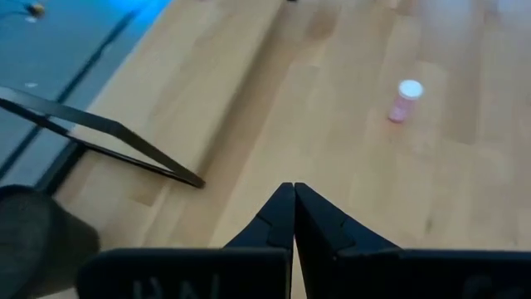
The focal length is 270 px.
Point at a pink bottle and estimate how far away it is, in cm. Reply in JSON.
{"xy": [410, 87], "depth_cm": 32.8}
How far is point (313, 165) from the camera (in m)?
0.361
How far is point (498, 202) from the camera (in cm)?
31.8
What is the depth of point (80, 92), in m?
1.625
